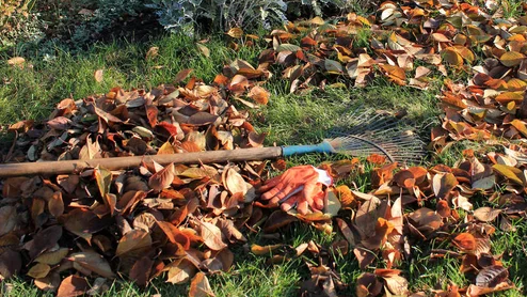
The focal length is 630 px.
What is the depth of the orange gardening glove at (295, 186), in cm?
252.3
